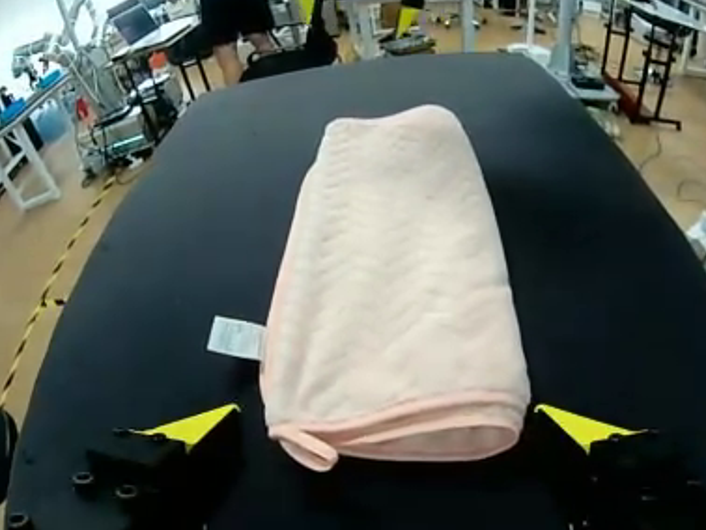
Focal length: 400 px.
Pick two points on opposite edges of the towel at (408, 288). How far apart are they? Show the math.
Actual size ≈ 16.4 cm
Opposite edges: (269, 311), (507, 273)
Size in pixels = √((507 - 269)² + (311 - 273)²) = 241 px
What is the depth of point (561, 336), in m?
0.263
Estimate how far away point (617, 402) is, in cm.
22.2
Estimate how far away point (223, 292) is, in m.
0.328
